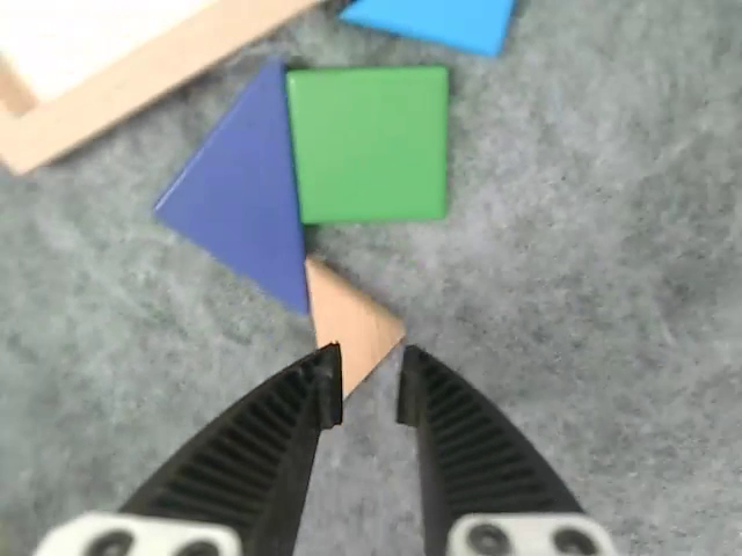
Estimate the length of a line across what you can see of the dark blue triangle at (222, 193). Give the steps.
Actual size ≈ 3.2 cm
Opposite edges: (156, 201), (295, 185)
Size in the image = √((295 - 156)² + (201 - 185)²) = 140 px
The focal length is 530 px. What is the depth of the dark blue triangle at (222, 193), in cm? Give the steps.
Distance from the camera = focal length × actual size / size in the image = 530 × 3.2 / 140 = 12.1 cm
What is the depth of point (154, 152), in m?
0.128
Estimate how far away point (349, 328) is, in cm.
14.2
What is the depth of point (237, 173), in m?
0.123
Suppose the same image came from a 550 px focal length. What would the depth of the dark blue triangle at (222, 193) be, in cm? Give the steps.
Distance from the camera = focal length × actual size / size in the image = 550 × 3.2 / 140 = 12.6 cm
